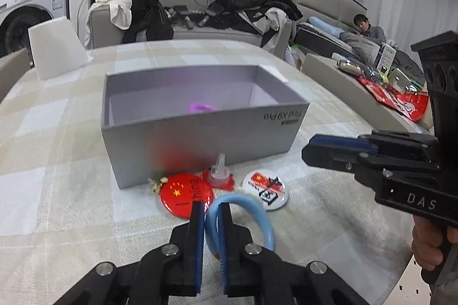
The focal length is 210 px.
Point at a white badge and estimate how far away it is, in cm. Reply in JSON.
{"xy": [265, 189], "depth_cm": 17.6}
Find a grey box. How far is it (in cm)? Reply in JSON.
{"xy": [202, 143], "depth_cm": 16.5}
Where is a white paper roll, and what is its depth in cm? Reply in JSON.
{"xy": [53, 46], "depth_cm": 28.5}
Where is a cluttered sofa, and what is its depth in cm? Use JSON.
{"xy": [208, 14], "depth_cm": 112.5}
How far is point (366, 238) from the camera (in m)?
0.150
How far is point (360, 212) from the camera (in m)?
0.173
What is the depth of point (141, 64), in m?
0.372
